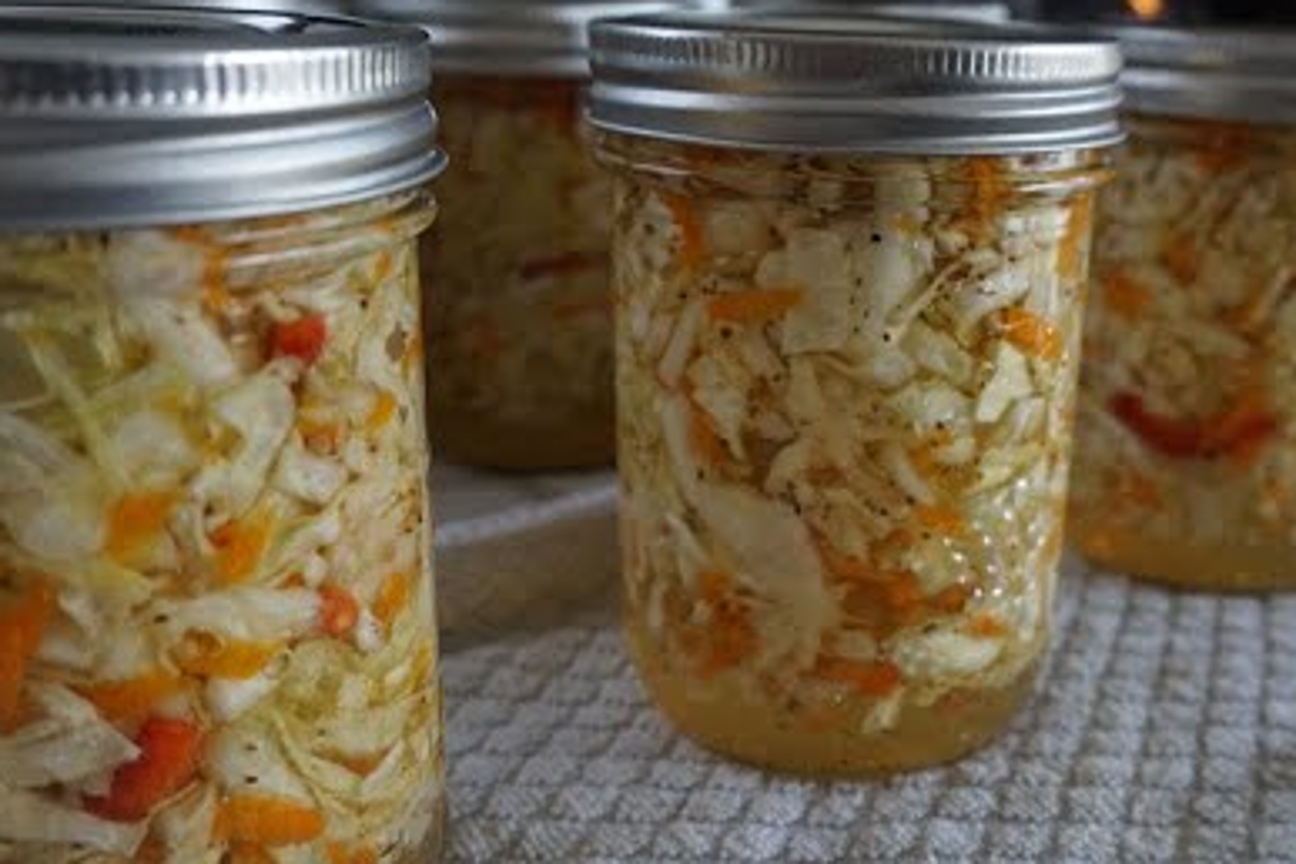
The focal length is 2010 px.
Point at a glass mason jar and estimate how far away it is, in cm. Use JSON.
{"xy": [848, 370], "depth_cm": 33.3}
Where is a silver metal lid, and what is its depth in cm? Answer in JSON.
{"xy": [852, 85], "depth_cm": 31.8}
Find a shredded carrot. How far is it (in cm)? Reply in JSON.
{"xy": [8, 654], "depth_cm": 25.3}
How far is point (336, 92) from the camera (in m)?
0.26
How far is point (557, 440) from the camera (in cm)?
44.9
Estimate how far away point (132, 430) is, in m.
0.25
